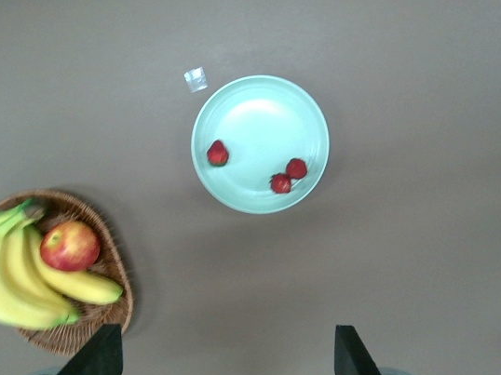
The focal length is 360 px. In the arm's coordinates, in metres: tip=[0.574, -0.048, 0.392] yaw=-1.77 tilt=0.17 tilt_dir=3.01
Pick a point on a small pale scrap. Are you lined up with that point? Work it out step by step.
Small pale scrap: pixel (195, 80)
Spot straight below the gripper: (241, 170)
Offset right in the image ≈ -0.063 m
Offset up in the image ≈ 0.132 m
Image right, in the arm's axes = (cos(yaw), sin(yaw)) = (cos(-1.77), sin(-1.77)) = (-0.198, -0.980)
Image up, in the arm's axes = (-sin(yaw), cos(yaw)) = (0.980, -0.198)
Move = offset right · image right + offset up · image up = -0.063 · (-0.198, -0.980) + 0.132 · (0.980, -0.198) = (0.142, 0.036) m
New position = tip + move = (0.574, -0.048) + (0.142, 0.036) = (0.716, -0.012) m
Length of the move = √(0.142² + 0.036²) = 0.146 m
Lined up (within 0.02 m)? 0.146 ≥ 0.02, so no
